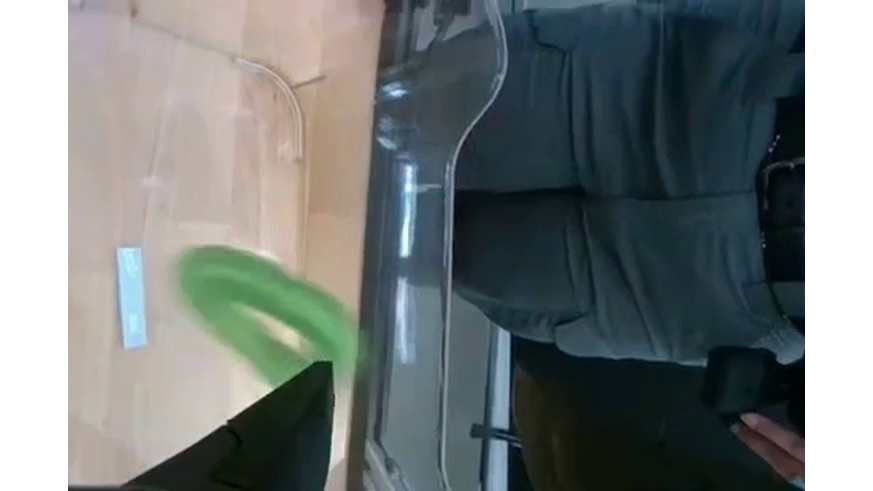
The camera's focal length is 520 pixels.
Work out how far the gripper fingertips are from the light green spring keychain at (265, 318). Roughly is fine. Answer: Around 16 centimetres
